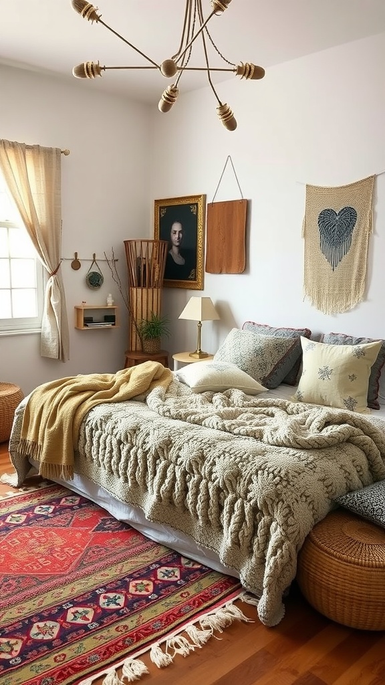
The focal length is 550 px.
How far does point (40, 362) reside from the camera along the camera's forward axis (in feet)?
15.0

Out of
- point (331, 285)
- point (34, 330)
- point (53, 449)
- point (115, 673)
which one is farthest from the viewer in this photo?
point (34, 330)

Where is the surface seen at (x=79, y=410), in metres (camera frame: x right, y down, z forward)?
(-0.60, 0.36, 2.92)

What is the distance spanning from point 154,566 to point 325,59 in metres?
3.28

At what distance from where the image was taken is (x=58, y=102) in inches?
174

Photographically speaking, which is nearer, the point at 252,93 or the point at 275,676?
the point at 275,676

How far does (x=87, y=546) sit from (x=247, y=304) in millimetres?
2376

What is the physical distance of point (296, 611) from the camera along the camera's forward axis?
6.95 feet

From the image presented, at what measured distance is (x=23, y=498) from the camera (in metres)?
3.05

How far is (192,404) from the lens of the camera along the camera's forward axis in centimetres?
289

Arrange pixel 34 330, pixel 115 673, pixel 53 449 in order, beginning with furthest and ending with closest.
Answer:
pixel 34 330 > pixel 53 449 > pixel 115 673

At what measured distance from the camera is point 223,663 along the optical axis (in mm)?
1847

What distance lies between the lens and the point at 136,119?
196 inches

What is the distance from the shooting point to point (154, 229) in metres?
5.16

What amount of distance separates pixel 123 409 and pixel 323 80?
2555mm

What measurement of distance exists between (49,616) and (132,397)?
1237 mm

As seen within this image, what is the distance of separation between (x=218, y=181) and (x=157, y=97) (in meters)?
1.02

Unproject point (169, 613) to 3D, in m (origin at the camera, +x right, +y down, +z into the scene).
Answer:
(-0.09, 1.02, 2.08)

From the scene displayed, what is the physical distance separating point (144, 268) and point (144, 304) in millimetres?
314

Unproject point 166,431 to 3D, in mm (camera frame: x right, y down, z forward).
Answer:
(-116, 398, 2477)

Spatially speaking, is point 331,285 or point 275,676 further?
point 331,285

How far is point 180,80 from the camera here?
4.36 meters

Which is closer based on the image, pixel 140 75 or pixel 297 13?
pixel 297 13
